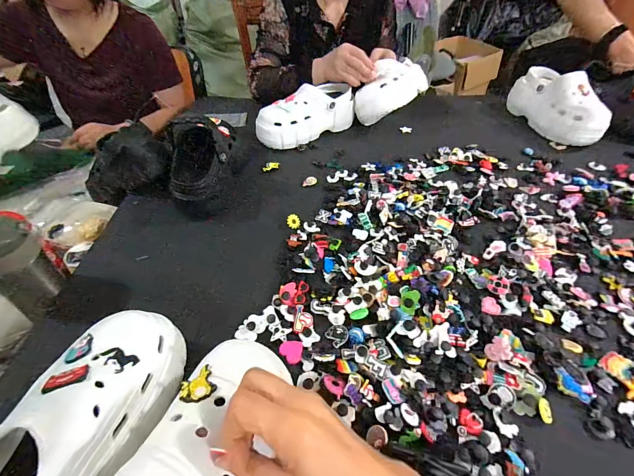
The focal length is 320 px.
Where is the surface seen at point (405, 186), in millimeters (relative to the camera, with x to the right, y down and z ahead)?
(165, -97, 581)

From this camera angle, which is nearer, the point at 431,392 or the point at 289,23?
the point at 431,392

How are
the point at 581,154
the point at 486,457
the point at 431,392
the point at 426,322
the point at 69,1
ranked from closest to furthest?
the point at 486,457 → the point at 431,392 → the point at 426,322 → the point at 581,154 → the point at 69,1

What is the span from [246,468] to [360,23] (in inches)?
39.12

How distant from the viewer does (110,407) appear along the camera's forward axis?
258 mm

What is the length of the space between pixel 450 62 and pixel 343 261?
1947mm

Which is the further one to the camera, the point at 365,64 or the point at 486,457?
the point at 365,64

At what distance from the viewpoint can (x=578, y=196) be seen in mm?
536

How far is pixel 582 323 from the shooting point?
0.384 m

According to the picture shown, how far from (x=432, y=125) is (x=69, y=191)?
2.723 ft

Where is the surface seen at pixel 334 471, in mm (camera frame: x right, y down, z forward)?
(11, 144, 200)

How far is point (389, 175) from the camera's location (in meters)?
0.593

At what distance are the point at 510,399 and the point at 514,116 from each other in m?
0.720

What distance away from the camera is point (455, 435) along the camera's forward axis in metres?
0.308

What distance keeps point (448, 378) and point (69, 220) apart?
67.9cm

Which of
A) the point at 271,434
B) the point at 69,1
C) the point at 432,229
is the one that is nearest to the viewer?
the point at 271,434

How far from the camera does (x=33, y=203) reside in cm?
62.7

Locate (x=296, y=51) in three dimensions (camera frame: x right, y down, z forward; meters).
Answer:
(-0.053, -0.503, 0.832)

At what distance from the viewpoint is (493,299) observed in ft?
1.321

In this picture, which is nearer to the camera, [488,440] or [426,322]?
[488,440]

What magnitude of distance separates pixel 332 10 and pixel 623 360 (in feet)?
3.002

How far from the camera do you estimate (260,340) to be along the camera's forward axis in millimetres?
380

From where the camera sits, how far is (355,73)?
0.672m
